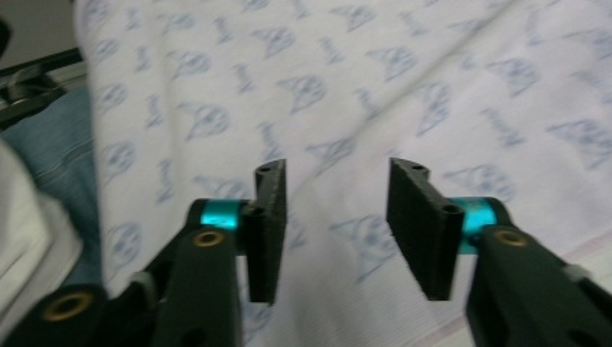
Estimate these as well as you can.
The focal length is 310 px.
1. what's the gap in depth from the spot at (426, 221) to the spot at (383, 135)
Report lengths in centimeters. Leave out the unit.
8.8
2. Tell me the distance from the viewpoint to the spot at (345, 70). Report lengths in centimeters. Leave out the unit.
19.4
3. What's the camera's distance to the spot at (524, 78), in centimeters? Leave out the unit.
17.7
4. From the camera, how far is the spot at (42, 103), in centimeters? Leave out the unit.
96.4
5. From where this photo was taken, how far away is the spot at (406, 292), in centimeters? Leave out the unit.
12.6
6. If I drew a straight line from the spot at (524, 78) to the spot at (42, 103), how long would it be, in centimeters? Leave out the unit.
123.5
